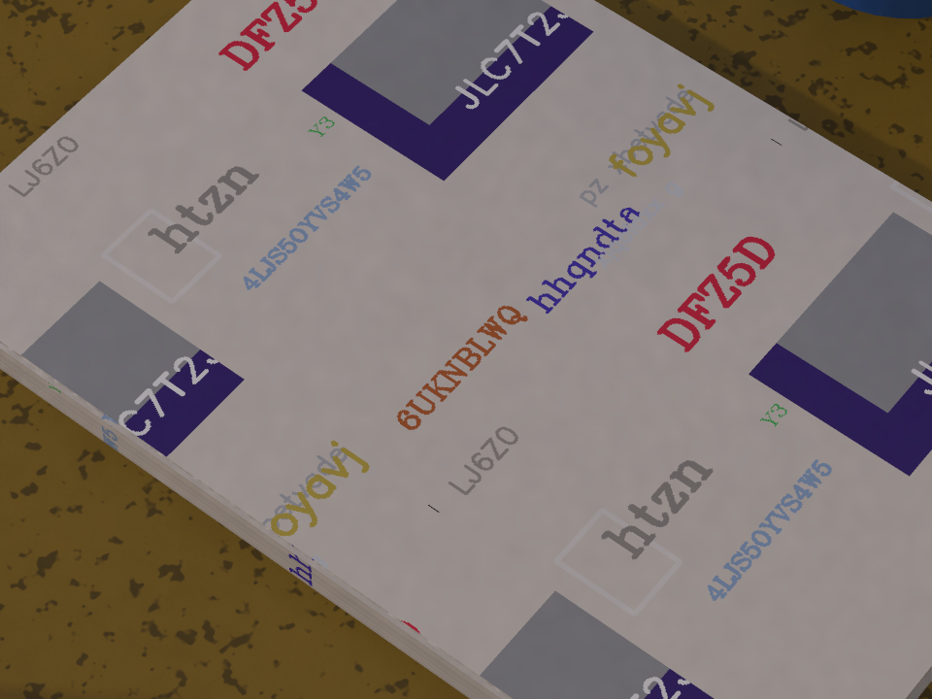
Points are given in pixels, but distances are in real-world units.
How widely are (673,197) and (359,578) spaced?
118mm

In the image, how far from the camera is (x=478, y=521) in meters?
0.644

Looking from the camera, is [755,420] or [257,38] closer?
[755,420]

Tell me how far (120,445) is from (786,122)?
6.53 inches

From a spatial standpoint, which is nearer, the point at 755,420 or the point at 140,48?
the point at 755,420

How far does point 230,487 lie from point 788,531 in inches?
4.50

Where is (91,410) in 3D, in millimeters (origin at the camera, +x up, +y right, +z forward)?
(-13, -78, 659)

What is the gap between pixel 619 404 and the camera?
661 millimetres

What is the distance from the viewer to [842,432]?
2.159 ft

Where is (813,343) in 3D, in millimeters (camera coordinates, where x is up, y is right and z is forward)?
(1, 74, 671)

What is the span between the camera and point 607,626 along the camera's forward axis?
24.83 inches

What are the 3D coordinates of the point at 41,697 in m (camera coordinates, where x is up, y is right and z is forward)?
(-0.069, -0.085, 0.630)

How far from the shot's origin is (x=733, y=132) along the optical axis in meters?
0.703

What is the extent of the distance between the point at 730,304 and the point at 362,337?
0.259ft

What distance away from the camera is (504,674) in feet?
2.048

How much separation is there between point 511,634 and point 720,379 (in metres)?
0.076

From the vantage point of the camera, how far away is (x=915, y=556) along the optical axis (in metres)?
0.641

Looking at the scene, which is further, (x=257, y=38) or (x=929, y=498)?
(x=257, y=38)

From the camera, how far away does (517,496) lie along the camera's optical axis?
648 mm

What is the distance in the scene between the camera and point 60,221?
2.249ft

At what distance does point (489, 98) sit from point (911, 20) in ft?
0.341
